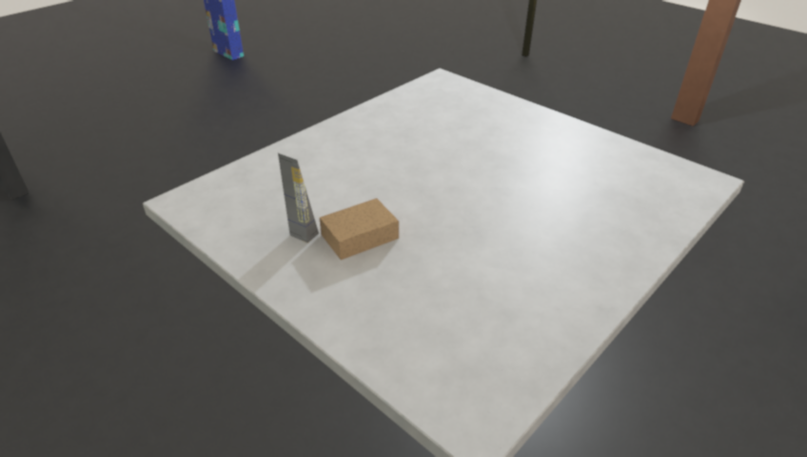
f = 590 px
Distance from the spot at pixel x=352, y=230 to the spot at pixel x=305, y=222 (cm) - 8.3 cm
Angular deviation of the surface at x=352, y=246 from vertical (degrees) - 0°
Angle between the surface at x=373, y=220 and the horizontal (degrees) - 0°
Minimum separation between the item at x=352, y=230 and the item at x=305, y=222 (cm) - 0.5 cm
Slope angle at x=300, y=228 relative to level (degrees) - 90°
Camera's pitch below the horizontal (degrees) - 38°
